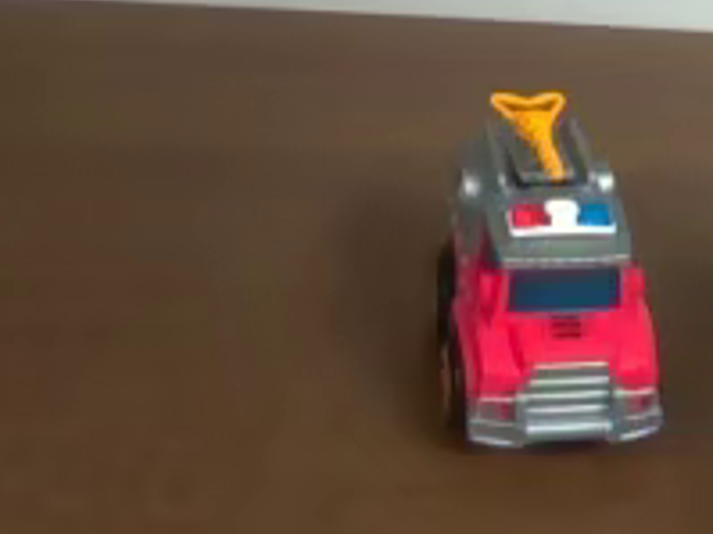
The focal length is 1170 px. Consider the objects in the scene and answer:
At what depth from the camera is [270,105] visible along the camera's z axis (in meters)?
0.536

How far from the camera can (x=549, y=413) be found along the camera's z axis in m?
0.337

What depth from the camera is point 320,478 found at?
34.4 centimetres

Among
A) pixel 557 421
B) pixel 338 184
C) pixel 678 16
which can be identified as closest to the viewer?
pixel 557 421

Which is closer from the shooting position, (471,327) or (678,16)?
(471,327)

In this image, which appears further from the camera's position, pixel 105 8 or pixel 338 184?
pixel 105 8

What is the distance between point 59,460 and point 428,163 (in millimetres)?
206

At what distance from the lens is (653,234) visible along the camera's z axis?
0.443 metres

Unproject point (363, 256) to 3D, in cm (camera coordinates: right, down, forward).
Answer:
(0.3, -0.5, 43.6)

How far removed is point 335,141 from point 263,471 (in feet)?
0.644

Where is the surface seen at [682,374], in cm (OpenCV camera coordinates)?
(10.6, 3.5, 37.6)

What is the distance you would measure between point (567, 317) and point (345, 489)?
80 millimetres

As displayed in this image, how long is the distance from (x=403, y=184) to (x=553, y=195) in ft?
0.483

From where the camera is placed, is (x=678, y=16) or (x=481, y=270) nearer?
(x=481, y=270)

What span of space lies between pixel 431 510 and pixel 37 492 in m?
0.111

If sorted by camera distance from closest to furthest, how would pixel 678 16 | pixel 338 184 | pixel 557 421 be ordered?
pixel 557 421 → pixel 338 184 → pixel 678 16

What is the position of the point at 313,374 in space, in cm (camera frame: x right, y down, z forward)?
(-1.3, 3.4, 38.1)

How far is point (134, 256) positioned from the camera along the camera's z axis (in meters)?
0.439

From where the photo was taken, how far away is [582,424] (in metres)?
0.338

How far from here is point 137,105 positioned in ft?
1.766

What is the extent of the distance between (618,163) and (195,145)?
181mm

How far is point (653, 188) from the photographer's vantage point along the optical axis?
0.471 metres

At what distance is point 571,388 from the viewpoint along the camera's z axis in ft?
1.102
